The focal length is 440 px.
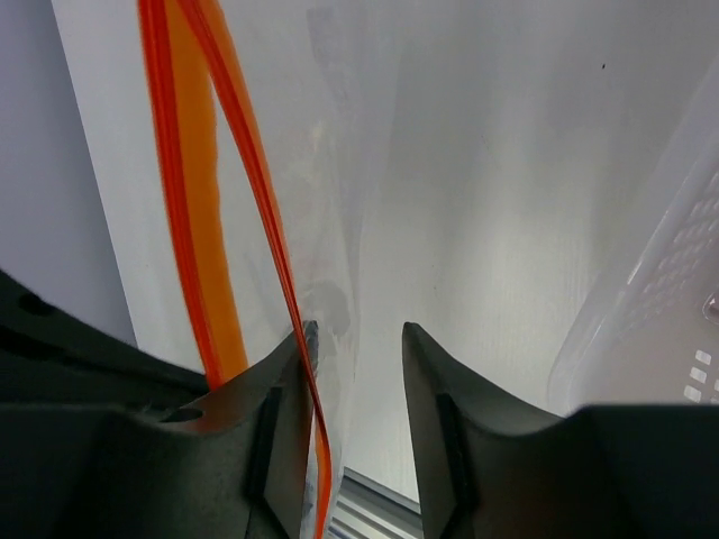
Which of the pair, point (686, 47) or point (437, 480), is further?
point (686, 47)

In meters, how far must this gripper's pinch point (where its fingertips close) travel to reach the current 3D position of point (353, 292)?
0.221

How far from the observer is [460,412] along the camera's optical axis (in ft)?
0.244

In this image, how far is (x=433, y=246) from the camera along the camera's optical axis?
0.310 meters

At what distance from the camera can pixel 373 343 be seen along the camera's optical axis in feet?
1.224

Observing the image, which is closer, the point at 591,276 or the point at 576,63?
the point at 576,63

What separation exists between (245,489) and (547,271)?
0.796 ft

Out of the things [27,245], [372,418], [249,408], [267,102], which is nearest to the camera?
[249,408]

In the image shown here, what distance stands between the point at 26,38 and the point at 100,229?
256mm

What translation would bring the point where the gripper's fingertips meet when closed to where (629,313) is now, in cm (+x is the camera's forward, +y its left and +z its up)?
(0.9, -9.8, 0.5)

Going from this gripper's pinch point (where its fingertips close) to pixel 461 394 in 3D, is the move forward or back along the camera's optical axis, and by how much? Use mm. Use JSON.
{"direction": "back", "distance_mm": 64}

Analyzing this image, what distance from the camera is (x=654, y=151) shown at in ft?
0.710

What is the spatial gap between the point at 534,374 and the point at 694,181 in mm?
186

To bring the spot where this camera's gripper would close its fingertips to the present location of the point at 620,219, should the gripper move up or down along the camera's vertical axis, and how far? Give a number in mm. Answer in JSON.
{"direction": "up", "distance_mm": 49}

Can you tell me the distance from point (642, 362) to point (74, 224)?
0.699 metres

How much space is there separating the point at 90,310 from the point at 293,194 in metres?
0.464

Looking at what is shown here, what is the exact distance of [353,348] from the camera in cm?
39.1

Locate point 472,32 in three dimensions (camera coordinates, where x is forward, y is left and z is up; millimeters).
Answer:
(252, -63, 140)

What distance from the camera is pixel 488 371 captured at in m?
0.313

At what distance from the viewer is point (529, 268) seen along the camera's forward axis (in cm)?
27.3

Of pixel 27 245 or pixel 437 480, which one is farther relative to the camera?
pixel 27 245

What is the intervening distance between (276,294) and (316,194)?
0.121m

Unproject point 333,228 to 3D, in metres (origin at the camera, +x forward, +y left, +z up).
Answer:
(0.362, 0.025, 0.038)

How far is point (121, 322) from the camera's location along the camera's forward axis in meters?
0.693

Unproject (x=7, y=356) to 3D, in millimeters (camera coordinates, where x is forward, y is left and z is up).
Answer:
(109, 89, -21)

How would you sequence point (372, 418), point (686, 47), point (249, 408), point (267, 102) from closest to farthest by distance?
point (249, 408) → point (686, 47) → point (267, 102) → point (372, 418)

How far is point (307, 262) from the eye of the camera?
0.392 meters
